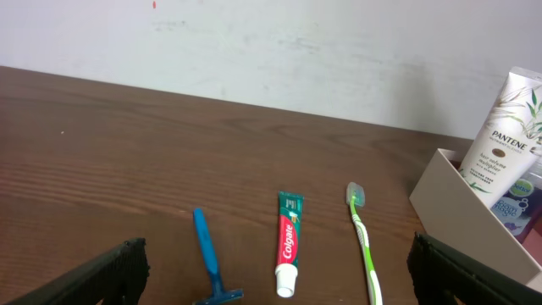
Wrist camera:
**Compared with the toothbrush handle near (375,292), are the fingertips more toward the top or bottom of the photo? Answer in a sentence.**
The fingertips are nearer the top of the photo than the toothbrush handle near (375,292).

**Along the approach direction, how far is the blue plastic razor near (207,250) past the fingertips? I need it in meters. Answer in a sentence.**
Projected onto the approach axis, the distance from the fingertips to the blue plastic razor near (207,250) comes to 0.128 meters.

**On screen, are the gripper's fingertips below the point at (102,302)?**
No.

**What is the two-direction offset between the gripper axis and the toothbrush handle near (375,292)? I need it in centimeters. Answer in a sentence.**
The gripper should go 10.0 centimeters to the right and 16.6 centimeters down.

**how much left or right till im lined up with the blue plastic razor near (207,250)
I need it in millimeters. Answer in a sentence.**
Lining my fingers up with the blue plastic razor near (207,250) takes a sideways move of 63 millimeters to the left.

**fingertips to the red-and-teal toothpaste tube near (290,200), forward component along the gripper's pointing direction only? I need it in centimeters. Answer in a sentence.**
For the fingertips to be even with the red-and-teal toothpaste tube near (290,200), the arm must advance 21.9 centimeters.

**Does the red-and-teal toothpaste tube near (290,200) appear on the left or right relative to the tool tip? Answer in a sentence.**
To reach the red-and-teal toothpaste tube near (290,200), the hand has to go right.

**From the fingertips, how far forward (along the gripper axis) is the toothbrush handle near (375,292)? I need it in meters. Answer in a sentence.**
Along the gripper's pointing direction, the toothbrush handle near (375,292) lies ahead of the fingertips by 0.108 meters.

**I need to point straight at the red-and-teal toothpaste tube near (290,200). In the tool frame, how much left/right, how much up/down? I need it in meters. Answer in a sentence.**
Move the gripper 0.023 meters to the right and 0.137 meters down.

